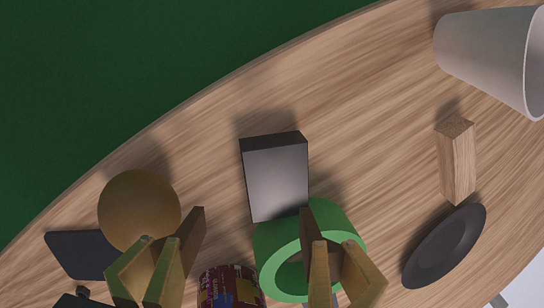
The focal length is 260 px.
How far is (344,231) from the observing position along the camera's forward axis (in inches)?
8.01

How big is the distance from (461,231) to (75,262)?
541 mm

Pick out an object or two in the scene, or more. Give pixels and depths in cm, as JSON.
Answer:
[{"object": "cup", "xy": [496, 54], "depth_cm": 12.3}, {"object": "plate", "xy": [444, 247], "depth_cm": 33.9}, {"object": "box", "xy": [275, 174], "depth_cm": 19.4}, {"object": "block", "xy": [456, 158], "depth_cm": 22.2}, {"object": "ball", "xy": [137, 208], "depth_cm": 15.0}, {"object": "nut", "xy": [83, 291], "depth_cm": 23.9}]

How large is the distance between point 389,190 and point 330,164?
0.085m

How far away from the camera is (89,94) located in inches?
30.27

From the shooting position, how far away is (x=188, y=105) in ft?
0.610

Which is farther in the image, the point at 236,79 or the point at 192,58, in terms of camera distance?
the point at 192,58

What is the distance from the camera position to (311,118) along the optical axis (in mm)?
208

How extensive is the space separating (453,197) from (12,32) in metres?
1.374

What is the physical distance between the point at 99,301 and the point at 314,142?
34.6cm

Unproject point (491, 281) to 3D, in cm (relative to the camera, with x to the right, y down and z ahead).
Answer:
(69.2, 40.1, 54.6)

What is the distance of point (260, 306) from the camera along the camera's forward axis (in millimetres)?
223

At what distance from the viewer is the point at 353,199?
10.01 inches

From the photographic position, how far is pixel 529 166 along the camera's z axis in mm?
327

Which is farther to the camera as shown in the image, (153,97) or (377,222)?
(153,97)

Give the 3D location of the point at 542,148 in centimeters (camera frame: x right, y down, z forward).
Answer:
(53.8, -1.1, 32.0)

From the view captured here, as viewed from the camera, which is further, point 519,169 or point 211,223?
point 519,169

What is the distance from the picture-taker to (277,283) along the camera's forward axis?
22.8 cm
